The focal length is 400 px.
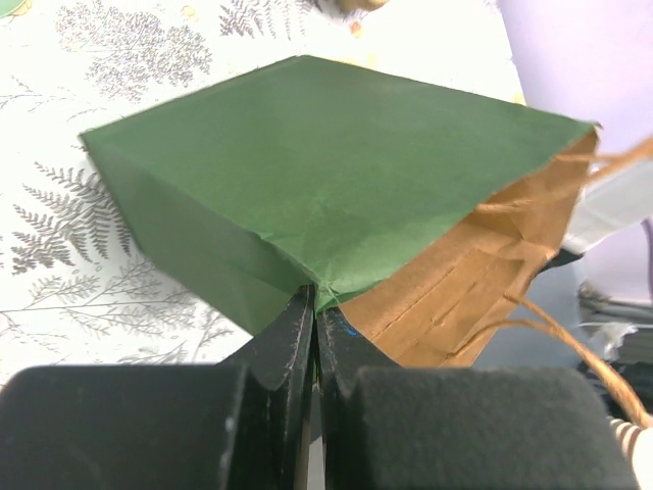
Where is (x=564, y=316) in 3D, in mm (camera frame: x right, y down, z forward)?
(463, 128, 745)

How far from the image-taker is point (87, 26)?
336 mm

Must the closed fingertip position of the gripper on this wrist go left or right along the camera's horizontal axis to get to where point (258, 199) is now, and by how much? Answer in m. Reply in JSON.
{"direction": "left", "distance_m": 0.023}

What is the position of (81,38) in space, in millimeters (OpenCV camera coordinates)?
(-200, -177, 332)

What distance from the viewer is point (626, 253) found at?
72.0 centimetres

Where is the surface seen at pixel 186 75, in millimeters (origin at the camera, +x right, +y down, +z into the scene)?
(-126, -166, 379)

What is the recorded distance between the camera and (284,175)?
0.570 ft

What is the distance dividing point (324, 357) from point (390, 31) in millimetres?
552

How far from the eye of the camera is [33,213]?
0.310m

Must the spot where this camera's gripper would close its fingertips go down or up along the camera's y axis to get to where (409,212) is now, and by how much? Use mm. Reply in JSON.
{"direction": "up", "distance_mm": 31}

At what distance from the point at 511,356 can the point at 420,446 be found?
711 mm

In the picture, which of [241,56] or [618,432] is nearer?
[241,56]

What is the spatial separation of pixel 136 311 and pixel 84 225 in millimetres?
85

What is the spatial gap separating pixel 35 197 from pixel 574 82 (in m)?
0.789

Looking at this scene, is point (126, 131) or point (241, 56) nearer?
point (126, 131)

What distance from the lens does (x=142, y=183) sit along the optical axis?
8.01 inches

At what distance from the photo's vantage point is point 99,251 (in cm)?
33.4

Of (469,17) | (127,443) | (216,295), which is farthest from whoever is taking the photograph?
(469,17)

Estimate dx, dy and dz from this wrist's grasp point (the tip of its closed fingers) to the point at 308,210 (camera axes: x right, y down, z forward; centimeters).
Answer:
(-0.2, -3.2, 0.3)

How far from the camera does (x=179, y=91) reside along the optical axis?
1.232 ft

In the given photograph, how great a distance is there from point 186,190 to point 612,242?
0.820 meters

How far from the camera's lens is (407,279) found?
0.287 m

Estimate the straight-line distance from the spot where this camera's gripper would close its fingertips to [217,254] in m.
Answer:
0.056

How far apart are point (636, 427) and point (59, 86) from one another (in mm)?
828

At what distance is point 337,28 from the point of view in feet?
1.577

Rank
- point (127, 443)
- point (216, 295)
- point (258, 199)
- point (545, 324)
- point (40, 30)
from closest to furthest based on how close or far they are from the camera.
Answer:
point (127, 443) < point (258, 199) < point (216, 295) < point (40, 30) < point (545, 324)

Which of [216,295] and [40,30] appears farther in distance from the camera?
[40,30]
